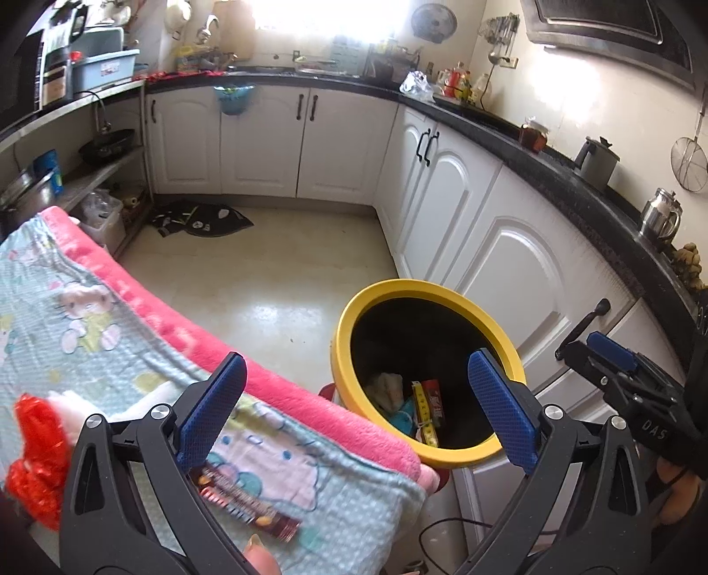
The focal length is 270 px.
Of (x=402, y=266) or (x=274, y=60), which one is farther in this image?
(x=274, y=60)

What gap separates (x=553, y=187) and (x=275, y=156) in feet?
3.922

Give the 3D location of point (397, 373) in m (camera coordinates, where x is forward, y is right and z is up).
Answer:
(0.492, 0.084, -0.174)

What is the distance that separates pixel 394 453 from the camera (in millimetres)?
184

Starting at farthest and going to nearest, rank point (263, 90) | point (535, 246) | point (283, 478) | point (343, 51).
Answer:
point (343, 51)
point (263, 90)
point (535, 246)
point (283, 478)

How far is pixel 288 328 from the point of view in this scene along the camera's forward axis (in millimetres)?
913

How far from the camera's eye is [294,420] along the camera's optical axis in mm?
182

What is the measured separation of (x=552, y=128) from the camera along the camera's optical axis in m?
0.793

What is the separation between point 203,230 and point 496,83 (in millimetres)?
1773

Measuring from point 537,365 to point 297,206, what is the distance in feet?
4.336

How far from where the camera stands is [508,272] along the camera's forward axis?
468 mm

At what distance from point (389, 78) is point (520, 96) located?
763mm

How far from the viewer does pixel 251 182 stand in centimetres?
126.1

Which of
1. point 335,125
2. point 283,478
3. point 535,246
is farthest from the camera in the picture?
point 335,125

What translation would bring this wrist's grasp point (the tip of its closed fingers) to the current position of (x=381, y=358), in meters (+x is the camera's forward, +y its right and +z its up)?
(0.338, 0.050, -0.101)

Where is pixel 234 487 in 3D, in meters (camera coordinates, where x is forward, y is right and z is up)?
(0.132, -0.080, -0.139)

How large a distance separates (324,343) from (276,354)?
166mm

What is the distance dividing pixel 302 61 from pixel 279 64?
0.242m

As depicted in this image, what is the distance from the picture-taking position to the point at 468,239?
60.8cm

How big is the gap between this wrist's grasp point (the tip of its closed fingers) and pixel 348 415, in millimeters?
104

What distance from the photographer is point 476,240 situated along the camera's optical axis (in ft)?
1.883

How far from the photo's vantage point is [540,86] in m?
0.789

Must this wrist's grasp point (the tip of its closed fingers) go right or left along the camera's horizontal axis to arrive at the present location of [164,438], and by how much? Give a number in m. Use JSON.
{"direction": "left", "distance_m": 0.052}

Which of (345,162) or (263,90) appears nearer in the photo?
(263,90)

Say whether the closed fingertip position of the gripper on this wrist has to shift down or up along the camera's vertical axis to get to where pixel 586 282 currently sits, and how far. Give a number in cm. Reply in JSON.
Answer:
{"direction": "up", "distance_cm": 3.3}

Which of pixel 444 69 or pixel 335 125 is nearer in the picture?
pixel 335 125

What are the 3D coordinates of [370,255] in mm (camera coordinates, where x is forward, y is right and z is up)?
(1285, 82, 124)
